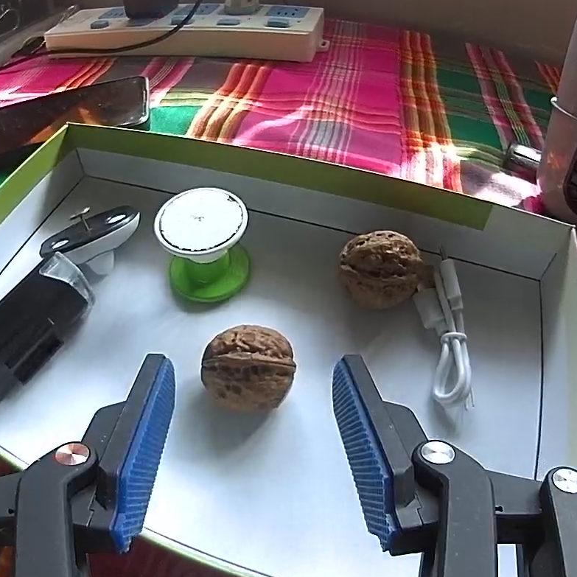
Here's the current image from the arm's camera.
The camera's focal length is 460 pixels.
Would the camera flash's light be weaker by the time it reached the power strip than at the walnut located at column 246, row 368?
yes
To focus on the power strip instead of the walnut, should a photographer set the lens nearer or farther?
farther
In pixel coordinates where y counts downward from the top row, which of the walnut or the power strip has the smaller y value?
the power strip
